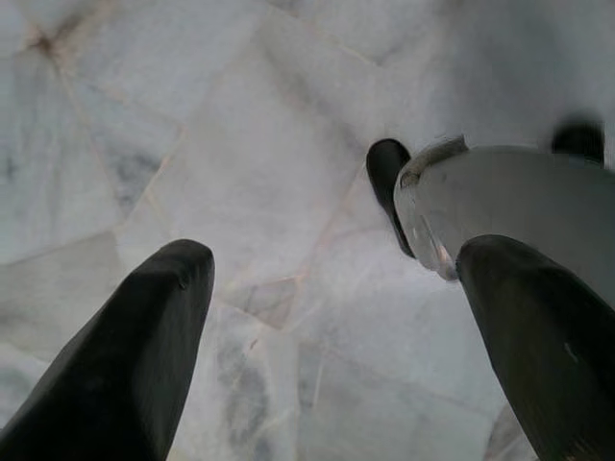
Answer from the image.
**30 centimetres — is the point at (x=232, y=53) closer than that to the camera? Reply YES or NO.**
NO

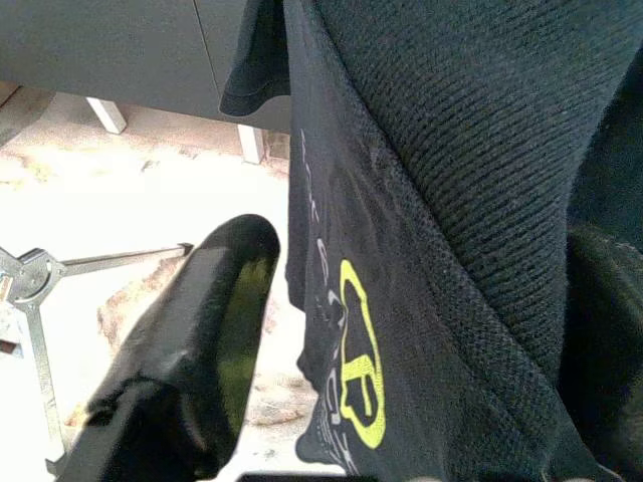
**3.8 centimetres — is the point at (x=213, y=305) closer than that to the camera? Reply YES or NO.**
NO

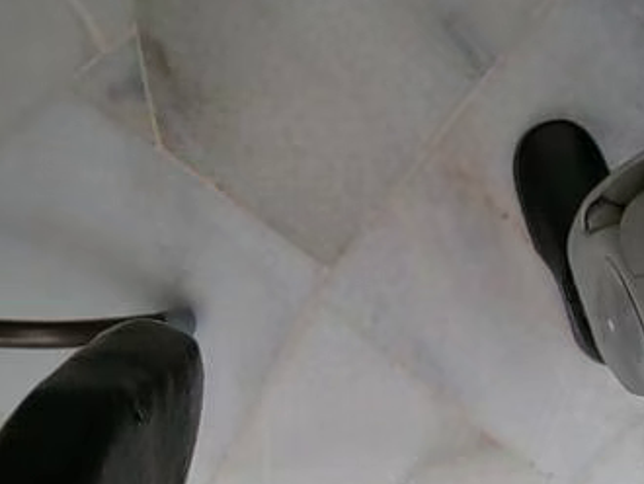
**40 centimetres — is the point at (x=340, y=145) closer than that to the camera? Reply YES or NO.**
NO

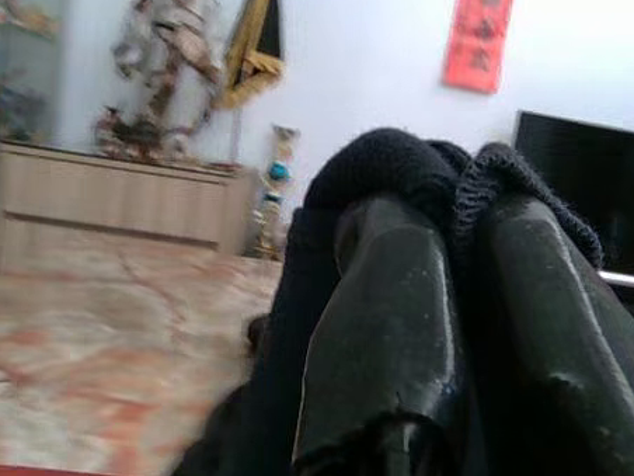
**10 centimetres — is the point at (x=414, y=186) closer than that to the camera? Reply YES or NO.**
YES

